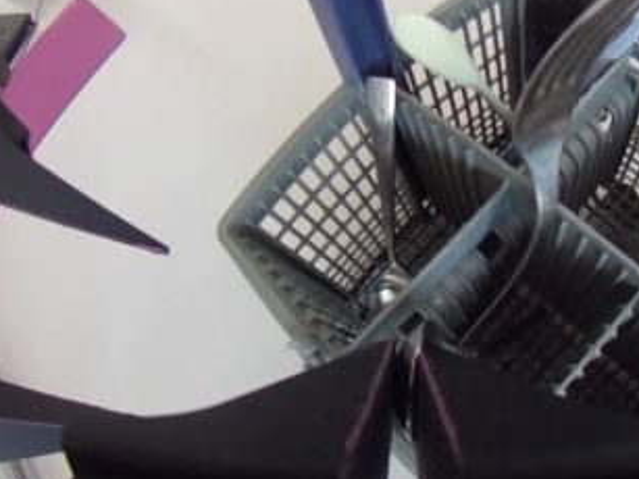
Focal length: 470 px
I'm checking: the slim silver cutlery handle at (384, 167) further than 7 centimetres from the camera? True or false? True
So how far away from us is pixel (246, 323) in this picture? 27.4 centimetres
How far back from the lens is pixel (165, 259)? 31.5 centimetres
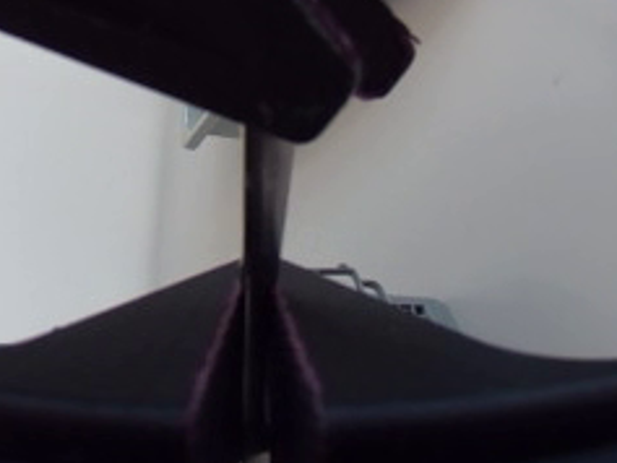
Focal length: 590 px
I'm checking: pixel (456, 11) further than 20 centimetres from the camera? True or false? True
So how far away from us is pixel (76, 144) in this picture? 76.1 centimetres
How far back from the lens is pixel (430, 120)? 31.0 centimetres
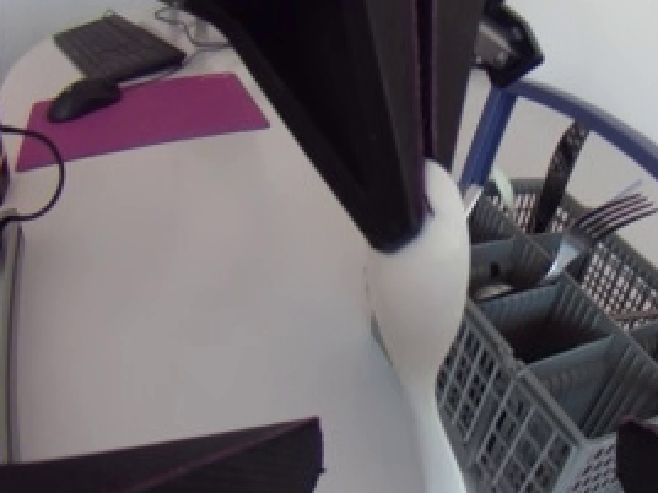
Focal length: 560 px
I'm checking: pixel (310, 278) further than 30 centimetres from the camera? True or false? True
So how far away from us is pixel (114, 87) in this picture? 80.4 centimetres
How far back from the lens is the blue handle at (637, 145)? 23.9 centimetres
